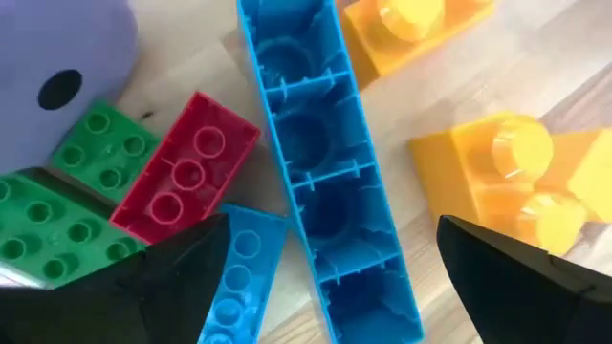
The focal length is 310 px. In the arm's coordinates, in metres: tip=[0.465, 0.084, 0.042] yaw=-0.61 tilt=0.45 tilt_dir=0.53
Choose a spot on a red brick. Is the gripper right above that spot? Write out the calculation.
Red brick: at (186, 167)
Where the gripper would land: (307, 213)
Offset right in the image: about -0.056 m
Offset up in the image: about 0.021 m
Image right, in the arm's axes = (cos(yaw), sin(yaw)) = (cos(-0.61), sin(-0.61)) = (0.820, -0.573)
Image up, in the arm's axes = (-sin(yaw), cos(yaw)) = (0.573, 0.820)
Move = offset right * image right + offset up * image up = -0.056 * (0.820, -0.573) + 0.021 * (0.573, 0.820) = (-0.034, 0.049) m
New position = tip + move = (0.465, 0.084) + (-0.034, 0.049) = (0.431, 0.133) m
Length of the move = sqrt((-0.034)^2 + 0.049^2) = 0.060 m
Lined up (within 0.02 m)? 0.060 >= 0.02, so no
